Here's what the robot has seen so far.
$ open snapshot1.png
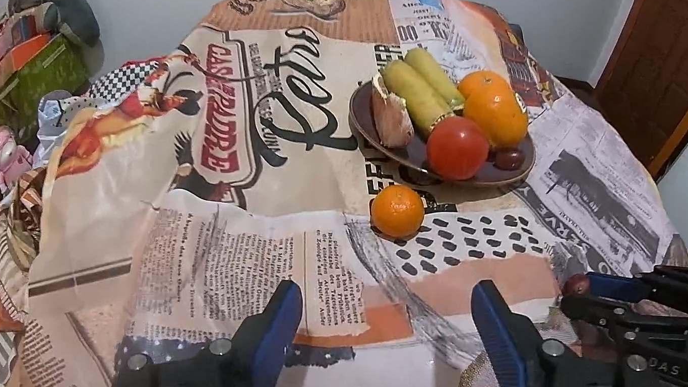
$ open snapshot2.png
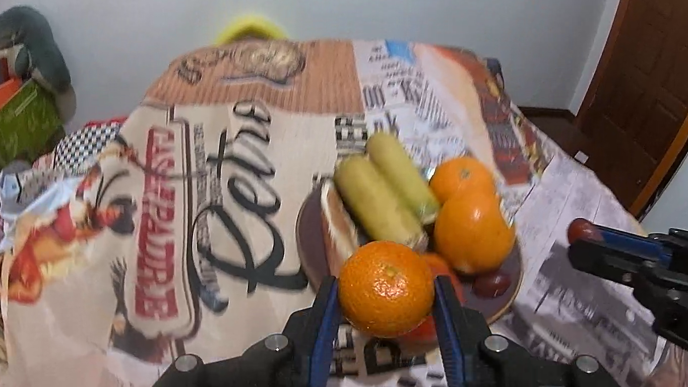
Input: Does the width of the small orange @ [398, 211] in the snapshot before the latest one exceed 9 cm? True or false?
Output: false
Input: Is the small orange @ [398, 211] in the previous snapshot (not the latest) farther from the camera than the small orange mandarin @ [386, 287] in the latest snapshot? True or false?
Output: true
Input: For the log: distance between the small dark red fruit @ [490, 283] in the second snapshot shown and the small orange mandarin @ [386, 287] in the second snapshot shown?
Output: approximately 15.0 cm
